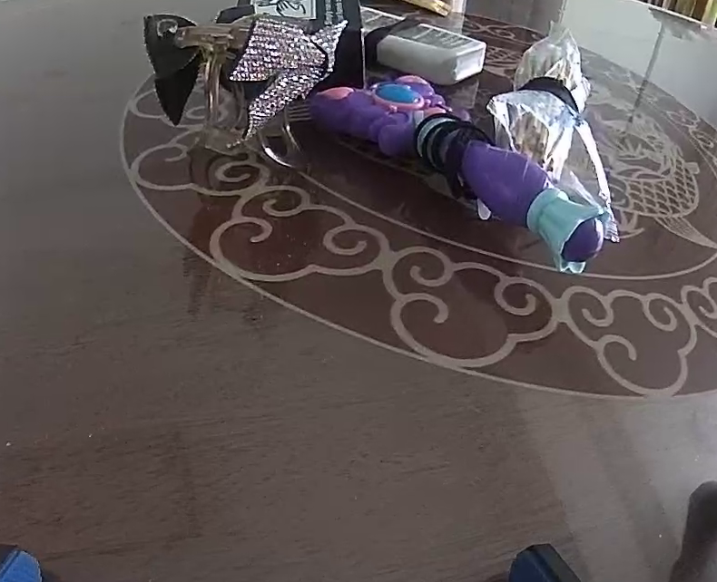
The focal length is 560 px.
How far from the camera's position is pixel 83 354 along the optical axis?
135 mm

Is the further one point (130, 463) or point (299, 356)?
point (299, 356)

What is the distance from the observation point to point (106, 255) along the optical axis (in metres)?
0.16

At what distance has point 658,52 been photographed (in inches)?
16.75

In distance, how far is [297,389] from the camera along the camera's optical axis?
135mm

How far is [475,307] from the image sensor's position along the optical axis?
6.38 inches

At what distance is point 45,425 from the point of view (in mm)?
119

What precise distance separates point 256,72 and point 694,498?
0.554ft

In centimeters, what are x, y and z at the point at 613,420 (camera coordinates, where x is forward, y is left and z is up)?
(14.0, -7.1, -3.2)

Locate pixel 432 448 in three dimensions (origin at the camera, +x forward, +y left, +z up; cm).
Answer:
(12.8, -1.8, -3.7)

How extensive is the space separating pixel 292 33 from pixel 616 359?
0.14 metres

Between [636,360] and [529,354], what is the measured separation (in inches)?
1.52

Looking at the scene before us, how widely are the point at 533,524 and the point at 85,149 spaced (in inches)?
8.22

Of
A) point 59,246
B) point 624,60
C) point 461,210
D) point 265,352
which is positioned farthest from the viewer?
point 624,60

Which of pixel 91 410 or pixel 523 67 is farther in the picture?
pixel 523 67

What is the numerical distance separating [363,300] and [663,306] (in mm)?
108

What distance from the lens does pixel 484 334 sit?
155mm

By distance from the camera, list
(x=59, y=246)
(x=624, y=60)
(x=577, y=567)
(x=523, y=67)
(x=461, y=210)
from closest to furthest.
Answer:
(x=577, y=567) → (x=59, y=246) → (x=461, y=210) → (x=523, y=67) → (x=624, y=60)

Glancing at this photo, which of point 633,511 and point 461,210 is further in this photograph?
point 461,210

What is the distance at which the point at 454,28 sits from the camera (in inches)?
13.70

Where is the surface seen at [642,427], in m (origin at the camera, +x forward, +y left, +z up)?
(0.140, -0.081, -0.034)

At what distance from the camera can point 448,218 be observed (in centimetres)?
19.1

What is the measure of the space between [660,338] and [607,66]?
0.27 meters
